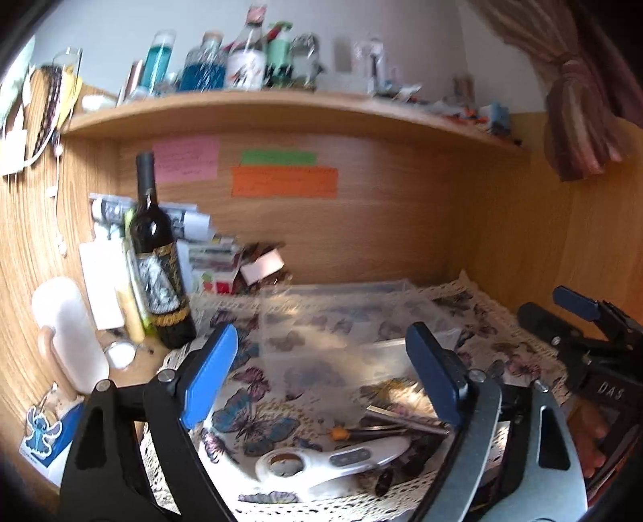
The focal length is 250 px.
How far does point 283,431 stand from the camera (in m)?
0.215

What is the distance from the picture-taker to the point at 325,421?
0.755ft

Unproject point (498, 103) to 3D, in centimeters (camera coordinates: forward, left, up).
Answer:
(31.8, -34.6, 30.7)

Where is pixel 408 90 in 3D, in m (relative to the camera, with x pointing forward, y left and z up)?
(0.228, -0.103, 0.200)

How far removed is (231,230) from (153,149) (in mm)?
241

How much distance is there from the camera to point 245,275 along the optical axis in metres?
0.422

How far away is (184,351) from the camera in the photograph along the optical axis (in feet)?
0.999

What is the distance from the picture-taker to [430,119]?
25.6 cm

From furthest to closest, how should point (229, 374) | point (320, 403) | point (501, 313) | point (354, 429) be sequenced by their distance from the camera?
point (501, 313), point (229, 374), point (320, 403), point (354, 429)

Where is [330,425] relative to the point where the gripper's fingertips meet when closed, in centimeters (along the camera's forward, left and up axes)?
(9.5, -0.9, -14.6)

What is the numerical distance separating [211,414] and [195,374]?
0.213m

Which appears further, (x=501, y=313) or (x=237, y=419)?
(x=501, y=313)

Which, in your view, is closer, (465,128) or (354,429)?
(354,429)

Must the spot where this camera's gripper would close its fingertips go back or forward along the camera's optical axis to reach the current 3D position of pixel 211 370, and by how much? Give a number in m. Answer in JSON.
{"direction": "back", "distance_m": 0.050}

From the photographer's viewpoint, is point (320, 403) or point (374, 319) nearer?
point (320, 403)

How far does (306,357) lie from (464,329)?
1.052ft

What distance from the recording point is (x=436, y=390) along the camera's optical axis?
72 mm

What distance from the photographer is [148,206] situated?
0.262 meters

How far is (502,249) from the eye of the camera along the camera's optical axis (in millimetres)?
407

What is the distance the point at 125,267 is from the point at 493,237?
68.3 cm

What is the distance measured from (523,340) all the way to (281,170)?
57.5 centimetres

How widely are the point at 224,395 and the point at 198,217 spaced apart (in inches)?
9.87

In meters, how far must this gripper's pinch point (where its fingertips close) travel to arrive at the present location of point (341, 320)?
0.310

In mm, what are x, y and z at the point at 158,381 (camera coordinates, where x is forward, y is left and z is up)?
(63, 56, -41)

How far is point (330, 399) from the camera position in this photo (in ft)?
0.858

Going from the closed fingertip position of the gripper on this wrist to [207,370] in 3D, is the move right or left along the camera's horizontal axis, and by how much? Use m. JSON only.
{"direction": "left", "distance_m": 0.042}

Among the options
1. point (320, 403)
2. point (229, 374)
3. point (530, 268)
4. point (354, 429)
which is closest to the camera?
point (354, 429)
